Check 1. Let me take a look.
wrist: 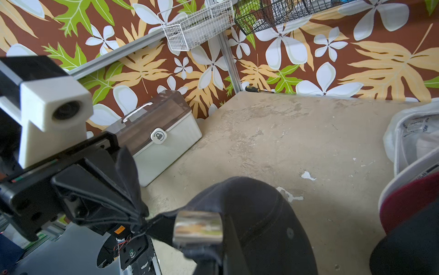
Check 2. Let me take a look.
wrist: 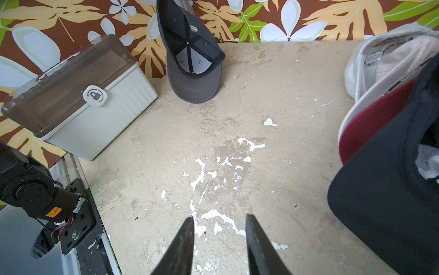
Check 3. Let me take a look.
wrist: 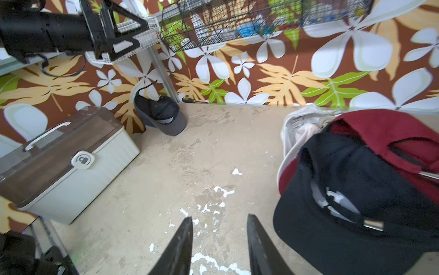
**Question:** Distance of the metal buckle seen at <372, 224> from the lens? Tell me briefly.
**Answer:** Roughly 0.23 m.

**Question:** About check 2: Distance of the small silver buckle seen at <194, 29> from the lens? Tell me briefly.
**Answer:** Somewhere near 0.42 m.

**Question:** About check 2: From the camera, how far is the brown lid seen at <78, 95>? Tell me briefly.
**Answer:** 0.42 m or so.

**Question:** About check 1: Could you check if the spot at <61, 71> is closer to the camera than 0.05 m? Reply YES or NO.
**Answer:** NO.

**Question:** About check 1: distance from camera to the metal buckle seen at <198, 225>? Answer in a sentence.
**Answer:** It's about 0.07 m away.

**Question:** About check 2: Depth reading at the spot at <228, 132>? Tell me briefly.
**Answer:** 0.37 m.

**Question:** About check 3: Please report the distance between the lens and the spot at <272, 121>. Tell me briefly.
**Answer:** Roughly 0.57 m from the viewpoint.

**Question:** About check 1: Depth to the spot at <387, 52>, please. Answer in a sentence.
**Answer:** That's 0.42 m.

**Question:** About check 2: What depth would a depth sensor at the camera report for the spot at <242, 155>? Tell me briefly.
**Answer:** Looks like 0.32 m.

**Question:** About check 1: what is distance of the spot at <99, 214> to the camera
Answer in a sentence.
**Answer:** I'd estimate 0.16 m.

